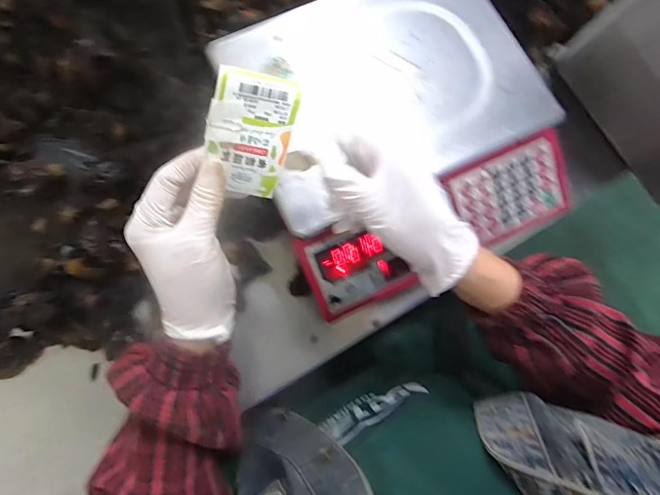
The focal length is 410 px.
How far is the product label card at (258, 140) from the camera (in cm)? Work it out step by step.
Edge pixels: (264, 73), (234, 194)
Real span ≈ 8.1 cm
Span in the image = √((264 − 234)² + (194 − 73)²) = 125 px
Distance from the camera = focal length × real span ÷ span in the image = 410 × 8.1 ÷ 125 = 26.6 cm
